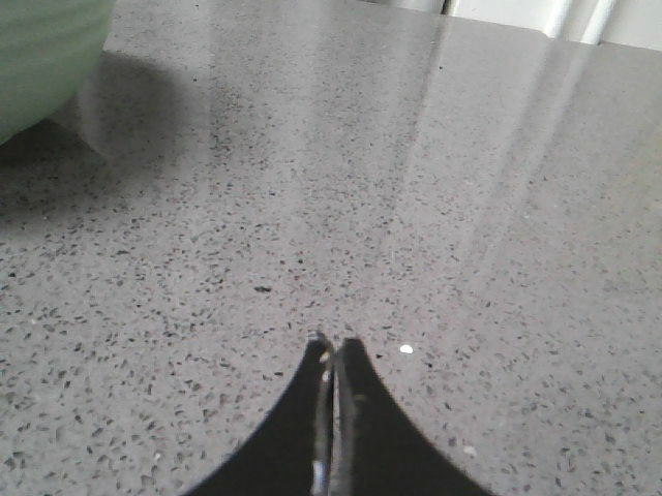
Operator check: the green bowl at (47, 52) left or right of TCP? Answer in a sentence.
Compared with the jaws, the green bowl at (47, 52) is off to the left.
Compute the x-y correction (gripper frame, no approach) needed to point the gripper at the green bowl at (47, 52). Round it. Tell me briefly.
It's 4 in to the left and 3 in up.
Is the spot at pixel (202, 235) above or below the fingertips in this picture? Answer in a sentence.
In the picture, the spot at pixel (202, 235) is above the fingertips.
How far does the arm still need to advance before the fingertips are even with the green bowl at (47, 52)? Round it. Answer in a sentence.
Along the gripper's pointing direction, the green bowl at (47, 52) lies ahead of the fingertips by 4 in.
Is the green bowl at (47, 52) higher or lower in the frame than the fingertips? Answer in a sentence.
The green bowl at (47, 52) is higher in the frame.
